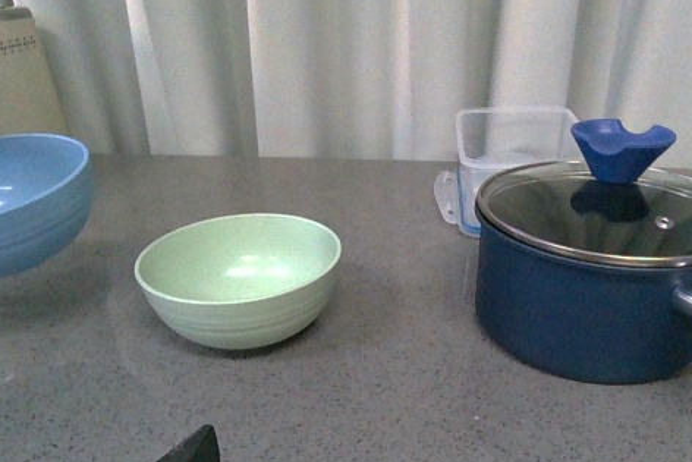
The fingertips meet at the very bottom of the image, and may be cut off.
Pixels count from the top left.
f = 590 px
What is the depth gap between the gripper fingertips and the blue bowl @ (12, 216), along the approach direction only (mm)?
Something like 258 mm.
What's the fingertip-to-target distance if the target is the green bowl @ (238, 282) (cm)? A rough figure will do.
The gap is 37 cm.
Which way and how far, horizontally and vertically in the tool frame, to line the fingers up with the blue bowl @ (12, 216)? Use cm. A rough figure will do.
In the gripper frame, pointing the fingers straight at the blue bowl @ (12, 216) calls for a shift of 24 cm left and 6 cm down.
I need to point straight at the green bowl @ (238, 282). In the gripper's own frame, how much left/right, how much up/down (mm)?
It's 133 mm left and 136 mm down in the gripper's frame.
